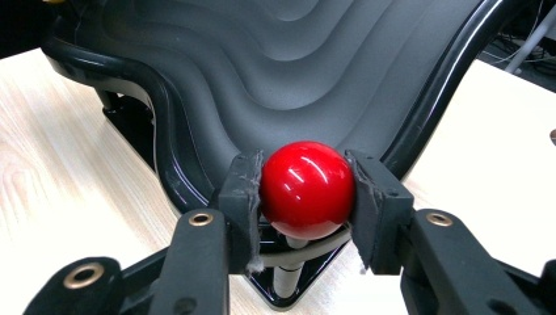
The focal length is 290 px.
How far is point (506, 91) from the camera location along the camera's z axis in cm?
36.1

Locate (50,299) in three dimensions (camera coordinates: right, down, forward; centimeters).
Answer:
(-4.0, 2.5, 5.0)

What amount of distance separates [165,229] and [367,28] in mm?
203

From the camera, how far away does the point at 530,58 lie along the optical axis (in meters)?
1.522

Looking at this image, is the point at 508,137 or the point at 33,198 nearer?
the point at 33,198

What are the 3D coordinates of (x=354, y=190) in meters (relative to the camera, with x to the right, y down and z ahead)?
(0.025, 0.011, 0.091)

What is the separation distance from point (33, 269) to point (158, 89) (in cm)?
16.7

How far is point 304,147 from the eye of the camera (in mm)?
94

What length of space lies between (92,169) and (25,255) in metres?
0.081

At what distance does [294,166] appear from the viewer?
89 millimetres

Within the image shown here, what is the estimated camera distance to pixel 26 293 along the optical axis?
0.195 metres

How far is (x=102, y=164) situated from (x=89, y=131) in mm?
50

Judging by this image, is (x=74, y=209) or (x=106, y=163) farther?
(x=106, y=163)

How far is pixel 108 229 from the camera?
22.6cm

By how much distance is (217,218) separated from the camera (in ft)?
0.230

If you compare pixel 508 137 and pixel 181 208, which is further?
pixel 508 137

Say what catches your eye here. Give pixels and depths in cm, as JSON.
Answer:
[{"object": "red ball", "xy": [308, 190], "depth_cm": 8.5}]

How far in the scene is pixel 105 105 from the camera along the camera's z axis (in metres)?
0.297
